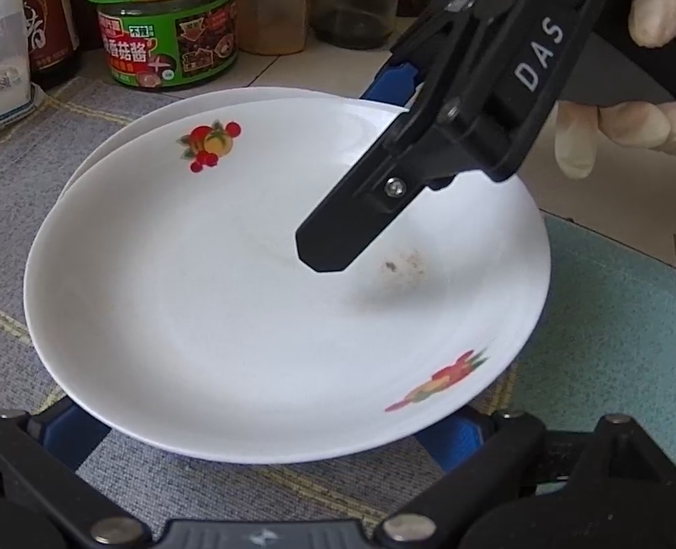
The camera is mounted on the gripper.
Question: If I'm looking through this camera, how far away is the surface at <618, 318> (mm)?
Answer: roughly 218 mm

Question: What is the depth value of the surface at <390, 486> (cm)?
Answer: roughly 16.3 cm

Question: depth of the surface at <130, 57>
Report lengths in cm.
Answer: roughly 27.8 cm

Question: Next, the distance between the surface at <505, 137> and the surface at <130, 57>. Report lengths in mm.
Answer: roughly 270 mm

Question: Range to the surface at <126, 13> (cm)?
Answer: roughly 25.2 cm

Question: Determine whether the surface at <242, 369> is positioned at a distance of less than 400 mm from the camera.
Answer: yep

